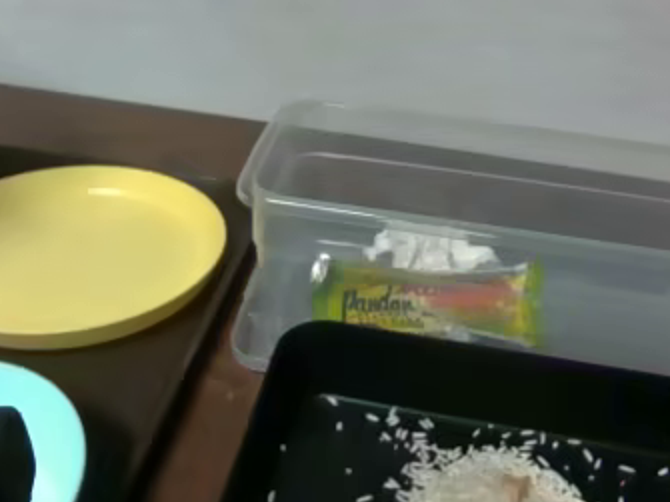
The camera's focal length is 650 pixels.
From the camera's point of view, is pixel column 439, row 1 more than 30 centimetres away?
Yes.
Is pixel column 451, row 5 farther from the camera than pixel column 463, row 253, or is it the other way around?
Pixel column 451, row 5 is the more distant one.
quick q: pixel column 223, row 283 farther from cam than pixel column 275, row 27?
No.
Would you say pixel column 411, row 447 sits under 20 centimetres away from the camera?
No.
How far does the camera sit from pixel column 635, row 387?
I'd say 29.3 centimetres.
